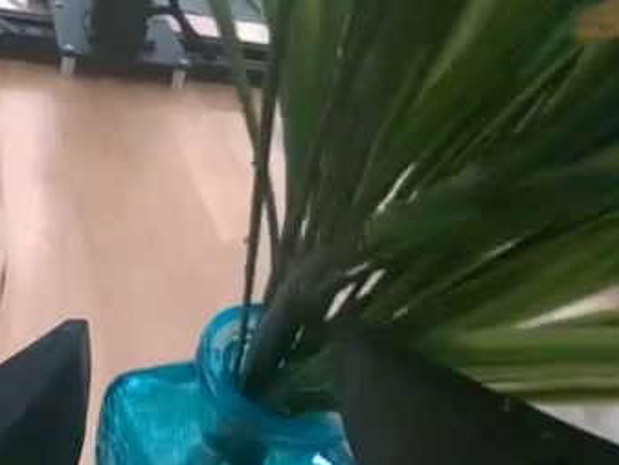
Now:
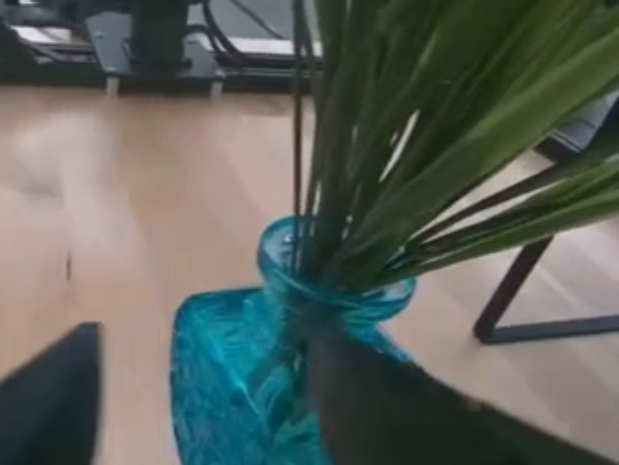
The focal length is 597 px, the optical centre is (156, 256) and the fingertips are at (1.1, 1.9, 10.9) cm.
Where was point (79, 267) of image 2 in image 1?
[14, 285]
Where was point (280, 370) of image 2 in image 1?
out of view
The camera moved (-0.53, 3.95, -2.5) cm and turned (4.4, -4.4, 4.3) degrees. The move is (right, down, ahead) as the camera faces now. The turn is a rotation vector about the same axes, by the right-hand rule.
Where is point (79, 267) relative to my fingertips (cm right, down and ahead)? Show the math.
In image 1: (14, 285)
Lens distortion: small
With the camera's turn undone = (14, 285) rotated by (-4.4, 4.4, -4.3) degrees = (65, 339)
Disparity in y = 339 - 267 = 72 px
Pixels from centre = 339 - 256 = 83 px
Depth = (focal length * move down - pixels from centre * move ahead) / disparity = (597 * 3.95 - 83 * (-2.5)) / 72 = (2358.15 - (-207.5)) / 72 = 2565.65 / 72 = 35.6 cm
Right of the camera = (x - centre x) * depth / focal length = (79 - 156) * 35.6 / 597 = -4.6 cm
Down from the camera = (y - centre y) * depth / focal length = (267 - 256) * 35.6 / 597 = 0.7 cm
Offset = (right, down, depth) - fingertips = (-4.6, 0.7, 35.6) - (1.1, 1.9, 10.9) = (-5.7, -1.2, 24.7) cm
Between the fingers? no
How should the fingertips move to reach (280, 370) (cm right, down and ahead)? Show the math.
In image 1: out of view, so can't triangulate
Depth: about 18.0 cm
Right of the camera = (x - centre x) * depth / focal length = (280 - 156) * 18.0 / 597 = 3.7 cm
Down from the camera = (y - centre y) * depth / focal length = (370 - 256) * 18.0 / 597 = 3.4 cm
Offset = (right, down, depth) - fingertips = (3.7, 3.4, 18.0) - (1.1, 1.9, 10.9) = (2.6, 1.5, 7.1) cm
Between the fingers? no
